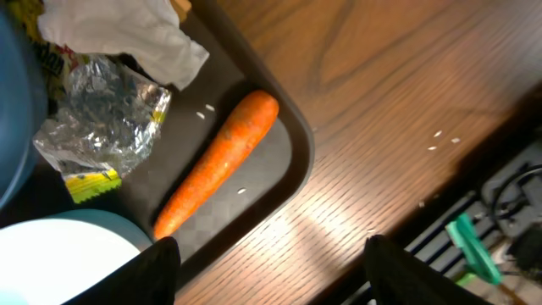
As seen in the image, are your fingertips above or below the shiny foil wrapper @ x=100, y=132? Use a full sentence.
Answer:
In the image, the fingertips are below the shiny foil wrapper @ x=100, y=132.
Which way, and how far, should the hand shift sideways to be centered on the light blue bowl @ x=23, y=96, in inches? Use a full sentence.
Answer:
The horizontal offset in the image from the tool tip to the light blue bowl @ x=23, y=96 is 5.2in left.
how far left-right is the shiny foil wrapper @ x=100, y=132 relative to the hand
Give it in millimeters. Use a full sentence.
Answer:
I need to move sideways to line up with the shiny foil wrapper @ x=100, y=132, and the move is 109mm left.
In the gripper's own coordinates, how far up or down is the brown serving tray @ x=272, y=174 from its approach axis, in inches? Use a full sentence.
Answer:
The up/down move of the end effector in its own frame that lines it up with the brown serving tray @ x=272, y=174 is 1.7in down.
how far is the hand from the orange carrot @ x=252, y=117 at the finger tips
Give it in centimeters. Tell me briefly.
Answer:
Straight-line range from the fingertips to the orange carrot @ x=252, y=117: 11.2cm.
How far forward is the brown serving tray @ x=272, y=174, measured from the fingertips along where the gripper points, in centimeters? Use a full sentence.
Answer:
The forward offset of the brown serving tray @ x=272, y=174 from the gripper's fingertips along the gripper's pointing direction is 12.5cm.
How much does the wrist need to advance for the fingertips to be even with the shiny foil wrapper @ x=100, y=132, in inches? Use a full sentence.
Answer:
Projected onto the approach axis, the distance from the fingertips to the shiny foil wrapper @ x=100, y=132 comes to 3.6in.
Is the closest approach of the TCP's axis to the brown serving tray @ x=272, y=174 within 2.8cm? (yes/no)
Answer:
no
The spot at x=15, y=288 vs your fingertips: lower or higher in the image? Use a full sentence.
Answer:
The spot at x=15, y=288 is lower in the image.
